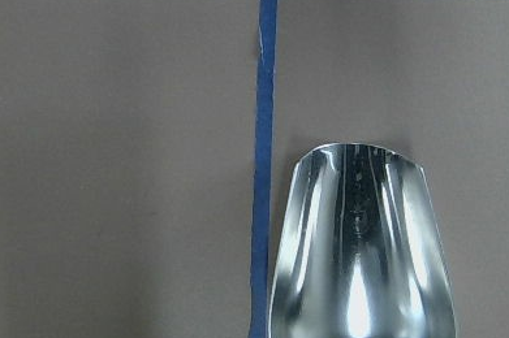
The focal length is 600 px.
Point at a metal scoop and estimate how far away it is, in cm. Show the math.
Pixel: (362, 284)
Edges: (270, 301), (452, 301)
Size in pixels = 452 - 270 = 182 px
Physical size ~ 10.1 cm
Depth = focal length * physical size / size in pixels = 600 * 10.1 / 182 = 33.3 cm
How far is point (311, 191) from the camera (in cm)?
34.2
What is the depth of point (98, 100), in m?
0.349
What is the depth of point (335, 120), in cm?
35.0
